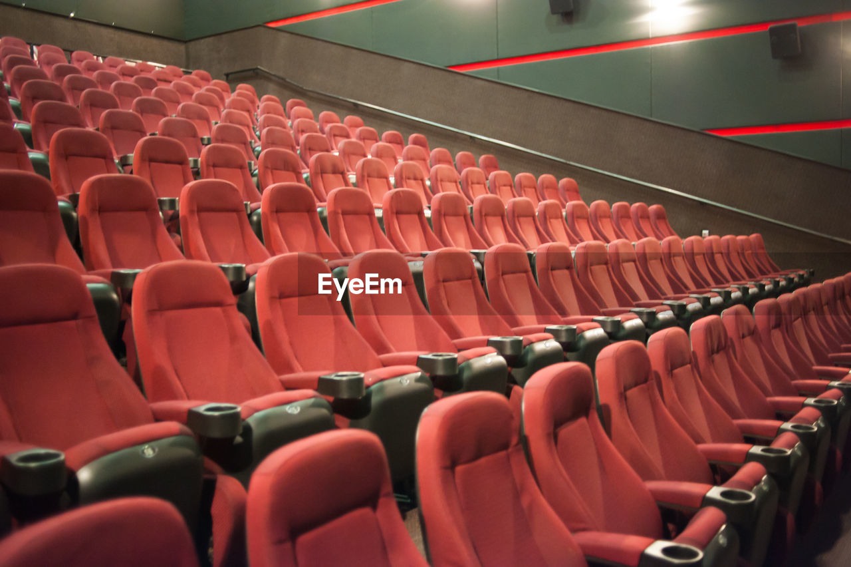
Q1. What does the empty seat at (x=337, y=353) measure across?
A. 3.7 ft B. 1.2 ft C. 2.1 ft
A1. C.

